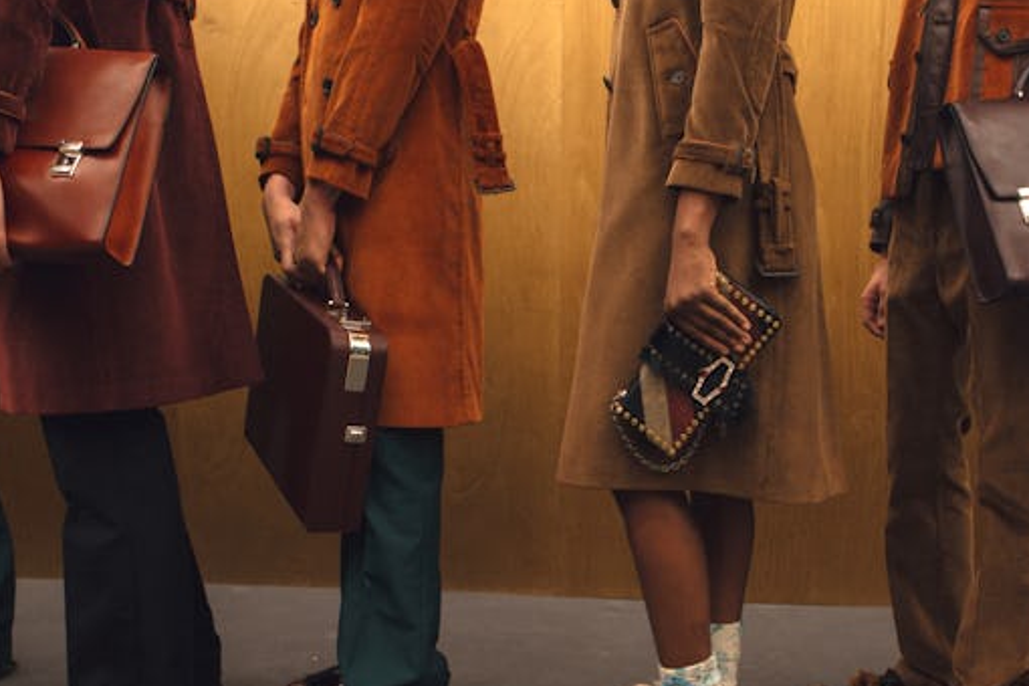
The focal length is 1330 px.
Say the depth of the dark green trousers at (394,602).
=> Approximately 1.88 m
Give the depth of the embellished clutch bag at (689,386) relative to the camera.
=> Approximately 1.77 m
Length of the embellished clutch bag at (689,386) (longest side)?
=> Approximately 0.27 m
